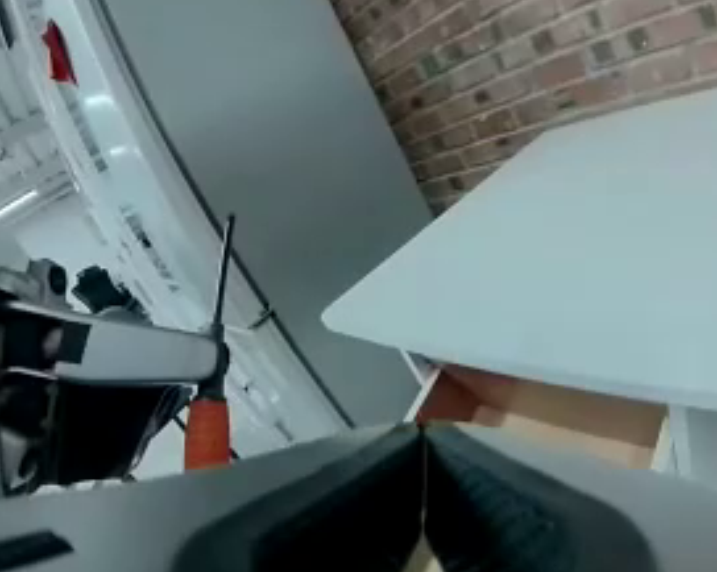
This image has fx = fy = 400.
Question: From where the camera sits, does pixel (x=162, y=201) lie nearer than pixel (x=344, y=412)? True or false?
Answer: true

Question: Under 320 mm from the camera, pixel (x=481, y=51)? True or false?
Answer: false

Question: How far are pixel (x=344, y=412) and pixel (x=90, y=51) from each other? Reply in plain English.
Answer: It comes to 876 mm.

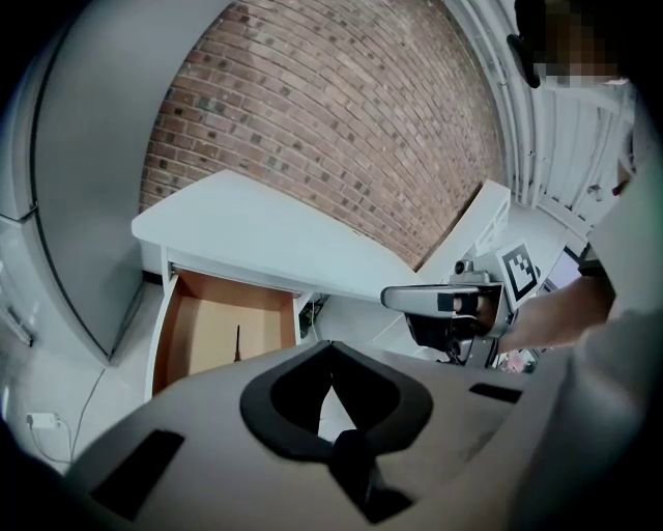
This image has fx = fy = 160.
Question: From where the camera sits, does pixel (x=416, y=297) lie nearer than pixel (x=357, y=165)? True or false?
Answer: true

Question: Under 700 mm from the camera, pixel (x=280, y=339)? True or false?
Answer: true

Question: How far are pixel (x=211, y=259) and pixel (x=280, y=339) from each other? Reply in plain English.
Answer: It comes to 314 mm.

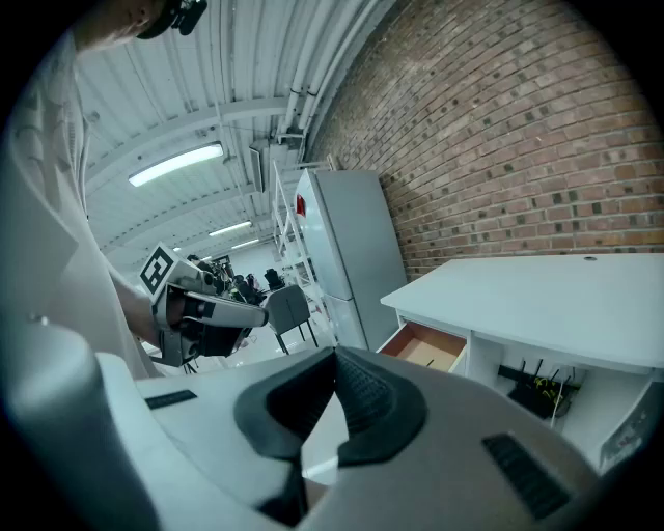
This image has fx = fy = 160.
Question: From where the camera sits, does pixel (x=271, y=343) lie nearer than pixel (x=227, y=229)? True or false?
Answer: true

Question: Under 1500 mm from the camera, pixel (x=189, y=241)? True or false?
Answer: false

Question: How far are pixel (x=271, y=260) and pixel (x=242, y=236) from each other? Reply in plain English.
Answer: It comes to 1108 mm.

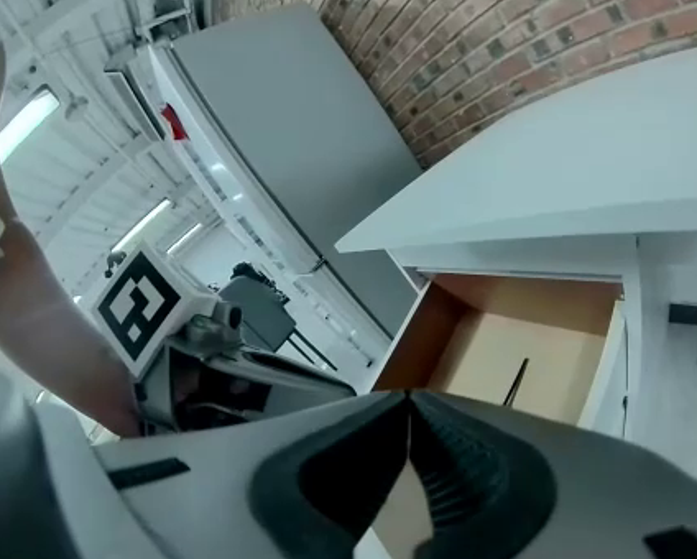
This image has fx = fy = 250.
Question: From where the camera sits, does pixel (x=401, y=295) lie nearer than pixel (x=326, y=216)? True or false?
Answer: false

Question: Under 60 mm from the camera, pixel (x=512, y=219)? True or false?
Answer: false

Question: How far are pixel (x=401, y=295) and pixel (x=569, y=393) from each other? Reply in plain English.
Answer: It comes to 653 mm.

